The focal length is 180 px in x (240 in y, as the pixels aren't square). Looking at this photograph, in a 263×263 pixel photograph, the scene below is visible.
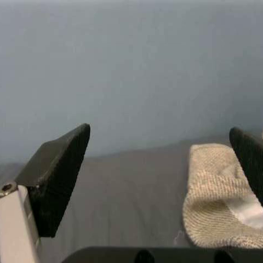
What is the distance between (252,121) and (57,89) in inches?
27.97

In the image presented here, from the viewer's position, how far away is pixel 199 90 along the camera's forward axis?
587 mm

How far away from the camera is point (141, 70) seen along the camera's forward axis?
0.524 meters

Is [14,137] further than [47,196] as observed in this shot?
Yes

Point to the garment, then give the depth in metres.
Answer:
(211,187), 0.288 metres

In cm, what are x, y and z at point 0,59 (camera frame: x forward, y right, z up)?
(44.3, -30.7, 12.7)

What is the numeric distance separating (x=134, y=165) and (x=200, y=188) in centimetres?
24.6

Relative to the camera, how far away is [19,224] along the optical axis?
0.064m

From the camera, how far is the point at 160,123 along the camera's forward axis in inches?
23.22

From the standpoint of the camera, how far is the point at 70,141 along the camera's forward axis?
0.335 feet

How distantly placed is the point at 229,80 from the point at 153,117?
28.9 centimetres

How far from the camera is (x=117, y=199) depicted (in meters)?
0.411

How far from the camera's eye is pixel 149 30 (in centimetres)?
49.5

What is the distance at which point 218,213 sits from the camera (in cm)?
31.2

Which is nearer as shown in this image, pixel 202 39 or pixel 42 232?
pixel 42 232

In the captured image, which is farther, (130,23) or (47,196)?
(130,23)

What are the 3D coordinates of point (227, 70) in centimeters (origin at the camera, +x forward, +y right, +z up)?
(58.5, 33.0, 15.9)

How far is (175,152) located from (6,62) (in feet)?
1.552
